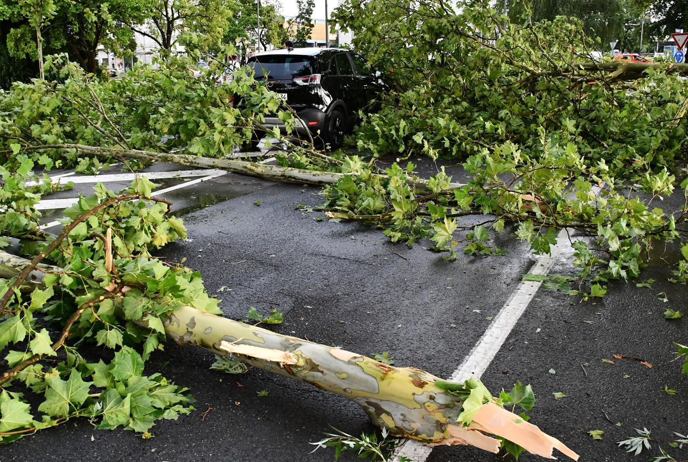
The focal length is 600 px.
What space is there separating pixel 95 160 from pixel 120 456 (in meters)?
7.74

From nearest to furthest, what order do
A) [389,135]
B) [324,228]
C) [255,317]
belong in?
[255,317]
[324,228]
[389,135]

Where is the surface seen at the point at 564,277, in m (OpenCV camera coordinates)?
(1.77, 0.38, 4.85)

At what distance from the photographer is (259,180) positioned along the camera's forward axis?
8.95 metres

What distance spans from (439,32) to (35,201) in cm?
681

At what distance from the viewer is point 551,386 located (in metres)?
3.25

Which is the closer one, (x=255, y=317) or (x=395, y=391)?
(x=395, y=391)

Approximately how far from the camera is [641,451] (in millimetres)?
2699

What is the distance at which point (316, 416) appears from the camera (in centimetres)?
301

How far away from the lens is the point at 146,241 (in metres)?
4.95

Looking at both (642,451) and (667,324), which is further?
(667,324)

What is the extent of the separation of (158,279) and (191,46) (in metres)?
6.21

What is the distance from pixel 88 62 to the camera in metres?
33.6

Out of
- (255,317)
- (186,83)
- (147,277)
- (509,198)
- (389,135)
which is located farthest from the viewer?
(389,135)

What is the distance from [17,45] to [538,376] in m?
29.6

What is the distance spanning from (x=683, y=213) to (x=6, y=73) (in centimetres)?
2893

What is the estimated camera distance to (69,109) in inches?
388

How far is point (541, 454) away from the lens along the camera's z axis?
239 centimetres

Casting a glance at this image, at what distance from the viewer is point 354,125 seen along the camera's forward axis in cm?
1210

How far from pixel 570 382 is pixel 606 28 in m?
64.1

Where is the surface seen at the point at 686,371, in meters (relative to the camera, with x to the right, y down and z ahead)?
(1.68, 0.69, 2.97)

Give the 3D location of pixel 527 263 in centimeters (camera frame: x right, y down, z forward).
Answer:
(160, 29, 528)

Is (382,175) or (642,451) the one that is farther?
(382,175)
